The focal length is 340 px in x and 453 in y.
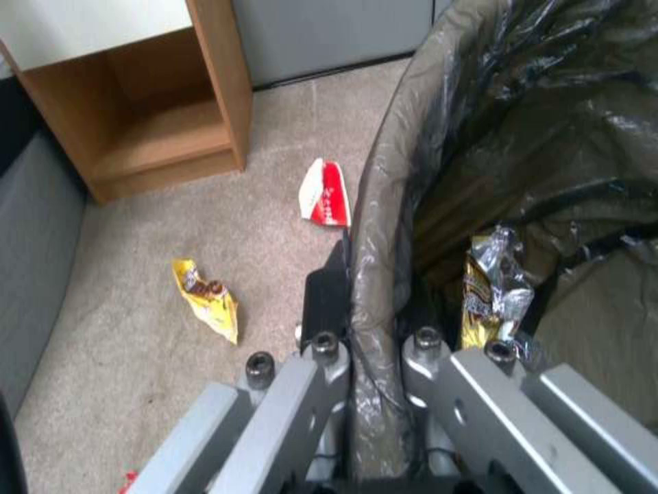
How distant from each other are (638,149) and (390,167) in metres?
0.147

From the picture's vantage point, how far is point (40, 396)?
0.588 meters

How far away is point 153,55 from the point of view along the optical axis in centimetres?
93.2

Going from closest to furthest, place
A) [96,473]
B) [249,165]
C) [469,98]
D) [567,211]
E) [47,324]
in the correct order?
[469,98]
[567,211]
[96,473]
[47,324]
[249,165]

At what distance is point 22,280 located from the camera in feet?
2.025

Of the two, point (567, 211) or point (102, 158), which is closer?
point (567, 211)

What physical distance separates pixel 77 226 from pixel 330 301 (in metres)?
0.878

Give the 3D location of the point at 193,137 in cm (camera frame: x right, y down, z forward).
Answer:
(-34.1, -21.4, 84.9)

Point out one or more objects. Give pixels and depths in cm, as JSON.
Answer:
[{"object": "liner", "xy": [384, 226], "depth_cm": 11.4}]

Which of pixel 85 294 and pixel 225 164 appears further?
pixel 225 164

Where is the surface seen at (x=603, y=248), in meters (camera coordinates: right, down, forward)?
(0.170, -0.001, 0.206)

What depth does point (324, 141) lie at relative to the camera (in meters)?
0.849

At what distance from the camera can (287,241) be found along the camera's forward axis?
68.7cm

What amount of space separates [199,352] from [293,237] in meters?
0.240

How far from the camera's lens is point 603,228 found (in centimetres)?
20.1

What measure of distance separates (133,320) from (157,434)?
19.4 centimetres

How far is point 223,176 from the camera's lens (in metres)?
0.837

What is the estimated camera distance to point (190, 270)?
649mm
